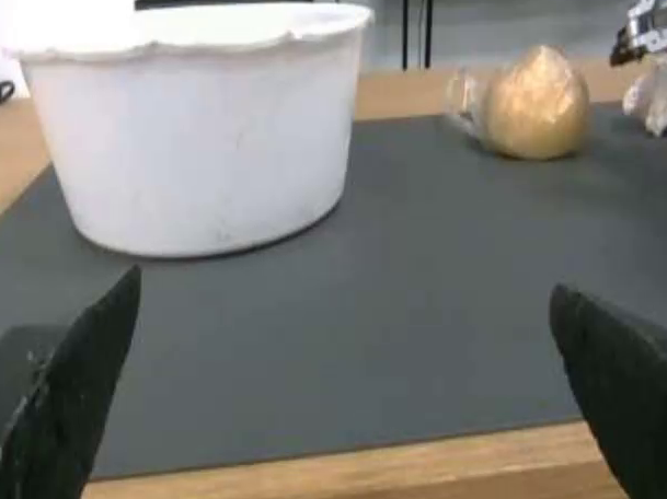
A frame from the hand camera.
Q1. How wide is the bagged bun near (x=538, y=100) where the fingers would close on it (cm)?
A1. Approx. 7.6 cm.

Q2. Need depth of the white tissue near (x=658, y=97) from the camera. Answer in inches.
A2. Approx. 17.6 in.

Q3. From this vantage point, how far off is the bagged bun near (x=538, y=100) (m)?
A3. Approx. 0.392 m.

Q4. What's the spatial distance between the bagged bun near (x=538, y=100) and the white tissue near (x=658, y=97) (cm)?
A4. Approx. 14.0 cm.

